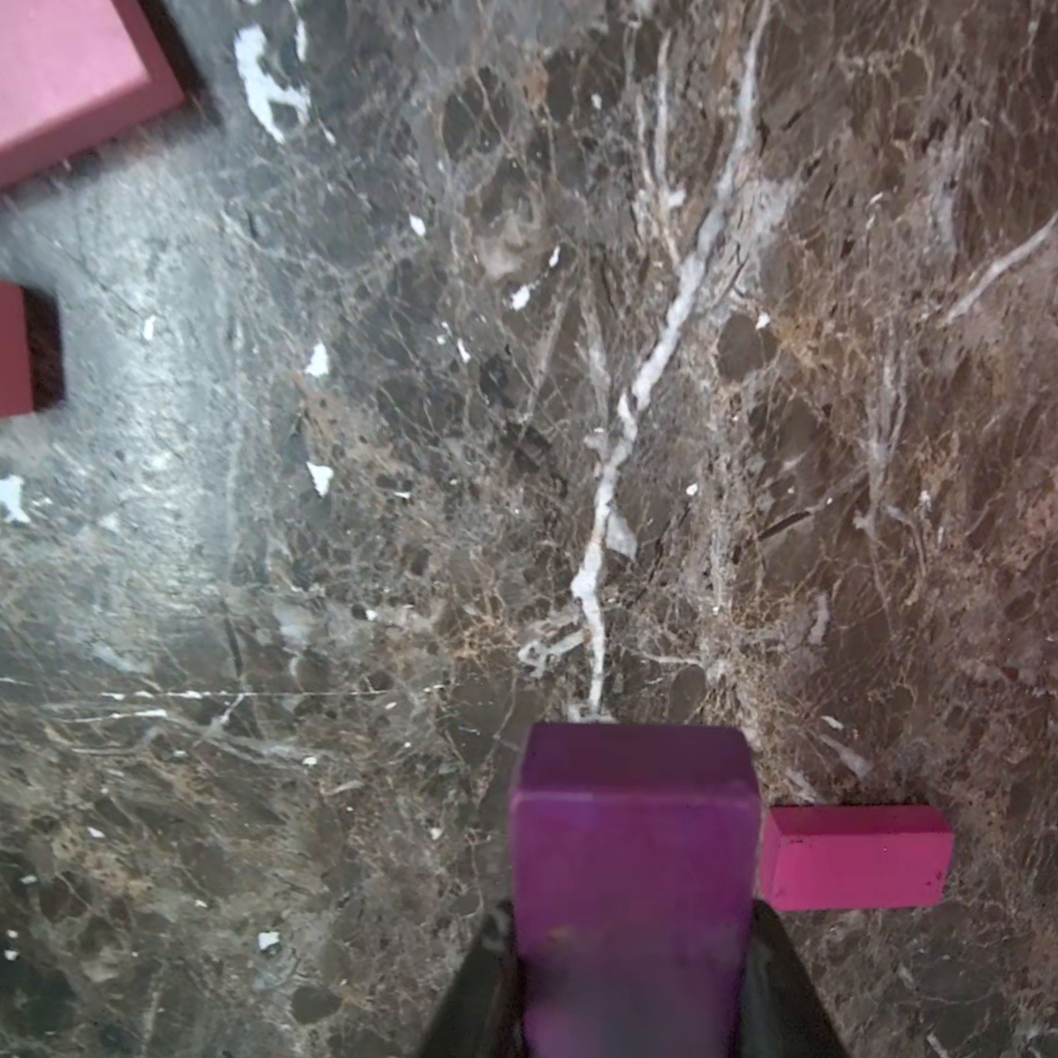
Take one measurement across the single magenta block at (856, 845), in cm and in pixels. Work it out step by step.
Real size ≈ 3.2 cm
Edges: (856, 806), (857, 908)
Size in pixels = √((857 − 856)² + (908 − 806)²) = 102 px
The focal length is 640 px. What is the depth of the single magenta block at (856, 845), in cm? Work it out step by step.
Depth = focal length × real size ÷ size in pixels = 640 × 3.2 ÷ 102 = 20.1 cm
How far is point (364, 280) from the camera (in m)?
0.162
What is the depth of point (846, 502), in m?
0.191
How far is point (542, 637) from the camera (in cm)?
19.4
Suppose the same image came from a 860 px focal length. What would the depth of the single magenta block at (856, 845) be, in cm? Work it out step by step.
Depth = focal length × real size ÷ size in pixels = 860 × 3.2 ÷ 102 = 27.0 cm
